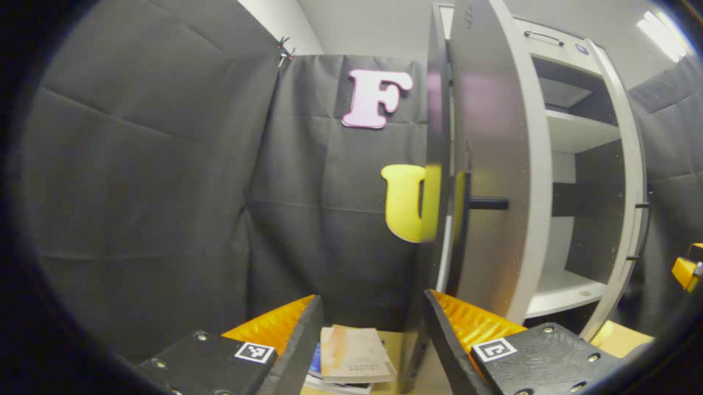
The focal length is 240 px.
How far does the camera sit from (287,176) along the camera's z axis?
2.976 ft

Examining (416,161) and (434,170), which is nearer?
(434,170)

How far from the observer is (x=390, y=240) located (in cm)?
86.2

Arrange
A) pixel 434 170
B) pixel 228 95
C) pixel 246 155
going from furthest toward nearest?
pixel 246 155 → pixel 228 95 → pixel 434 170

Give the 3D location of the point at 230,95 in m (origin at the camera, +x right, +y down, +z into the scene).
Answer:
(-0.457, -0.416, 0.721)

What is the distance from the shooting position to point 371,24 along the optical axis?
195.3 centimetres

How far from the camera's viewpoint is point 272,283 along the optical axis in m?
0.863

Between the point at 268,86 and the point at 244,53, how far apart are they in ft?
0.746

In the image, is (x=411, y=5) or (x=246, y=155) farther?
(x=411, y=5)

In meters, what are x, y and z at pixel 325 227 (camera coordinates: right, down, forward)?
(-0.100, 0.128, 0.889)

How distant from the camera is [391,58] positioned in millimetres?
1007

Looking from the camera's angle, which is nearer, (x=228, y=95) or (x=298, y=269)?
(x=228, y=95)

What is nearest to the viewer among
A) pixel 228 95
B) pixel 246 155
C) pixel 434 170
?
pixel 434 170

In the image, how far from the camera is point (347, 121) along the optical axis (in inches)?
37.51

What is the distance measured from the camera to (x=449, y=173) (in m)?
0.362

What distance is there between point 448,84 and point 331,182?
62.6 cm

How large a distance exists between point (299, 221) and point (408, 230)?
1.341 ft

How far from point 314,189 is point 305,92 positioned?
0.514m

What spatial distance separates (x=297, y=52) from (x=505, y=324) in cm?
146.6

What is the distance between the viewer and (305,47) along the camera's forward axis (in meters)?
1.996

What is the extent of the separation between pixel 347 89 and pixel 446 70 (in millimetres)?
702

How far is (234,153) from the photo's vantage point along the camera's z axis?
78.6 cm

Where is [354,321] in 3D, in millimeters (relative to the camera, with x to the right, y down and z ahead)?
(2, 584, 861)
